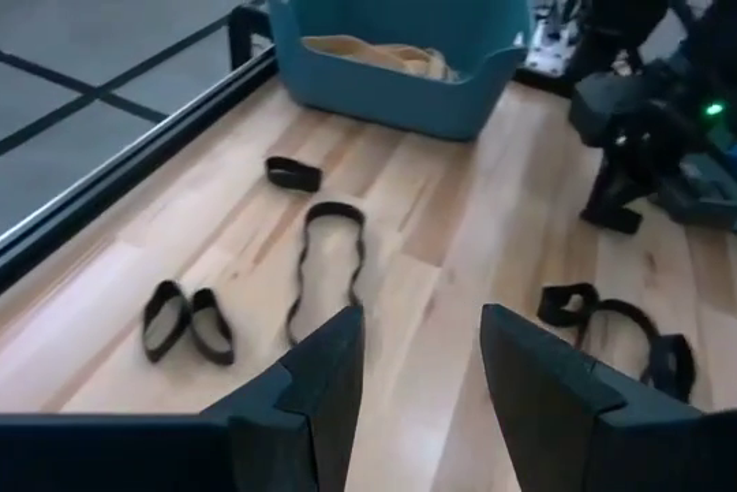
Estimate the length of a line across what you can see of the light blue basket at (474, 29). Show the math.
Actual size ≈ 24.3 cm
Edges: (280, 70), (513, 70)
Apparent size = 513 - 280 = 233 px
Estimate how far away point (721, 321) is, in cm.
38.3
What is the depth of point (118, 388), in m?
0.27
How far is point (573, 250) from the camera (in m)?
0.41
